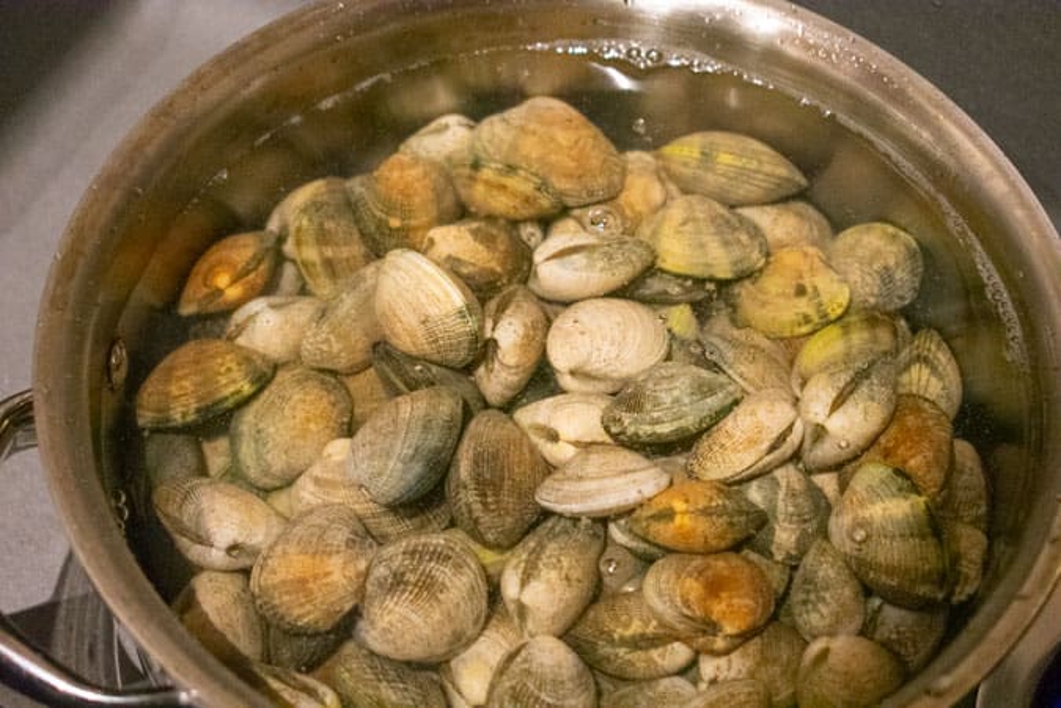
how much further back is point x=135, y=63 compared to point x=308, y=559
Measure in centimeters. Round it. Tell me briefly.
About 19 centimeters.
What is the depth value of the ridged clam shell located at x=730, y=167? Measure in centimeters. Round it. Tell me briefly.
Roughly 44 centimeters.
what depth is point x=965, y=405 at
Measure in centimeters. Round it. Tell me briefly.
Around 42 centimeters.
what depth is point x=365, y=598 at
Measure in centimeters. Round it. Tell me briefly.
37 centimeters.
